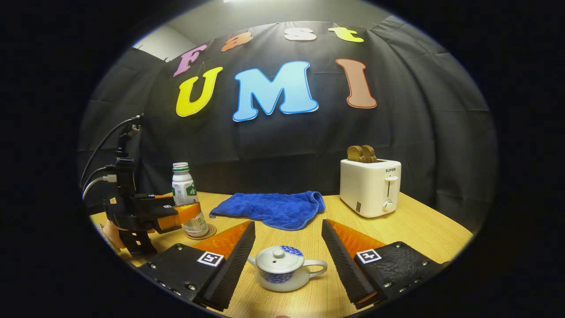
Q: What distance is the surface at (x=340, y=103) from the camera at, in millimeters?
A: 496
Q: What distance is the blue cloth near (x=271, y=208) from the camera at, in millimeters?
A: 383
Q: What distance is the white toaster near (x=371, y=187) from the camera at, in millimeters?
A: 274
